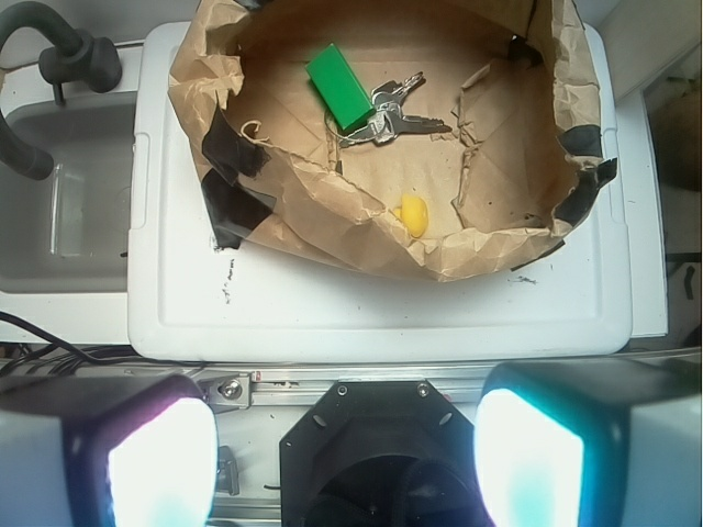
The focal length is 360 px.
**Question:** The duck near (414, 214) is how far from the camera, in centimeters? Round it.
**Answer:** That's 28 centimeters.

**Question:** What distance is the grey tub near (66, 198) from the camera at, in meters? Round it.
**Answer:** Its depth is about 0.32 meters.

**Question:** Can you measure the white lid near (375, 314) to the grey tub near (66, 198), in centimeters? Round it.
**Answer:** Roughly 30 centimeters in a straight line.

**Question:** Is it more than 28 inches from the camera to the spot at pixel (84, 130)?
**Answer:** no

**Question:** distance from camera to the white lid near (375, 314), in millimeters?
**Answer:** It's 291 millimeters away.

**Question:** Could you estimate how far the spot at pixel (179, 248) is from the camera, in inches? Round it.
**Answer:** It's about 12 inches away.

